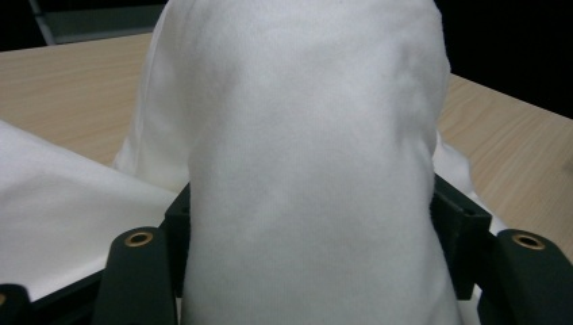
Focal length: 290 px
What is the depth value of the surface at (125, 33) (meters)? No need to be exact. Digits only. 1.70
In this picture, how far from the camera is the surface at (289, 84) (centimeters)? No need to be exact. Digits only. 6
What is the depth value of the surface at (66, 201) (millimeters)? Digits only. 154
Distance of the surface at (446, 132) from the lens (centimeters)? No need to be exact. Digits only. 24
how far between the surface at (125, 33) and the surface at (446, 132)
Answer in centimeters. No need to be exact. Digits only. 196
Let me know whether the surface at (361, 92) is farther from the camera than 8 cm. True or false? false
